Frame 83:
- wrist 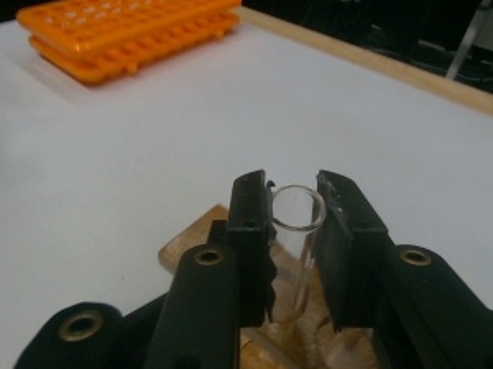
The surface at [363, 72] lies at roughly 43.1 cm from the camera.
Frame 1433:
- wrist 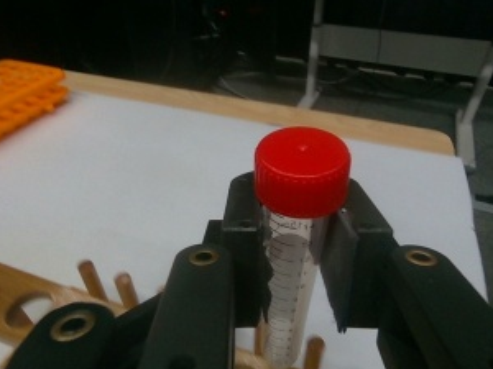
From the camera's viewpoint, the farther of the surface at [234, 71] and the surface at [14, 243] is the surface at [234, 71].
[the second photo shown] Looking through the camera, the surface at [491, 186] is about 131.2 cm away.
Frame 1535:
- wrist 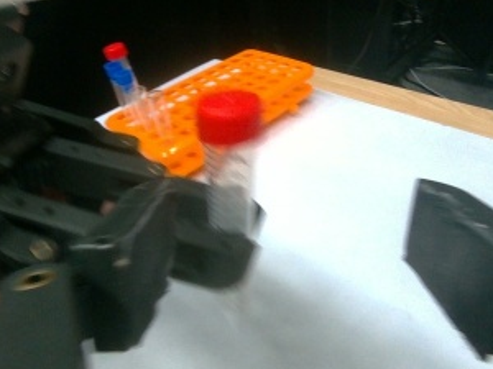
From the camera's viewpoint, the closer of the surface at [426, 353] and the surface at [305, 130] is the surface at [426, 353].
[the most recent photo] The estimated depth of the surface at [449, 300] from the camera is 7.8 cm.
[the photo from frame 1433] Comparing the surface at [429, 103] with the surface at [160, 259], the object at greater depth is the surface at [429, 103].
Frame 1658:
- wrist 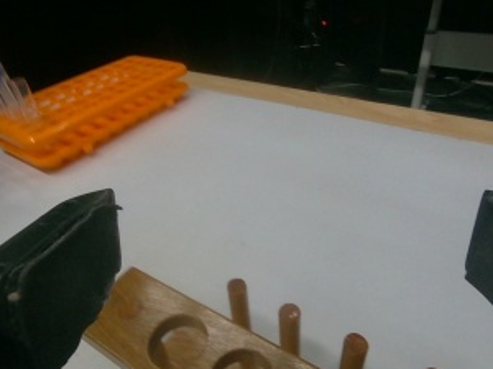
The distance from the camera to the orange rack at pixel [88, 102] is 43.4 cm.
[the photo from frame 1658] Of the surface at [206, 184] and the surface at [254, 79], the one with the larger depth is the surface at [254, 79].
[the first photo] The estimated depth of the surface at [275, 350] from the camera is 9.4 cm.
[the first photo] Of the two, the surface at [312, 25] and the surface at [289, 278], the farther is the surface at [312, 25].
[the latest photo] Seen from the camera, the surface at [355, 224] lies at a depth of 29.7 cm.
